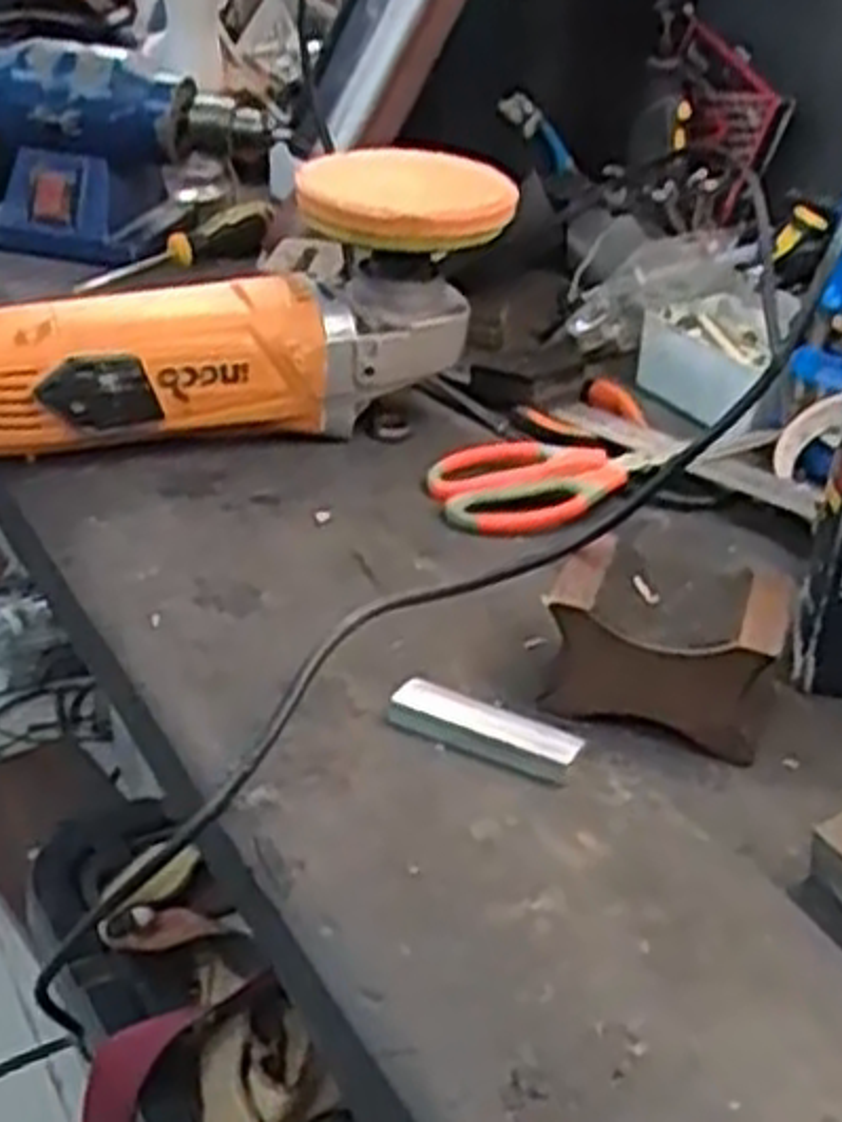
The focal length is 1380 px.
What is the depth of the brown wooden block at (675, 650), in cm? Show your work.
Endpoints: (544, 599), (783, 652)
Actual span ≈ 10.5 cm
Span in pixels = √((783 - 544)² + (652 - 599)²) = 245 px
Distance = focal length · actual span / span in pixels = 1380 · 10.5 / 245 = 59.1 cm
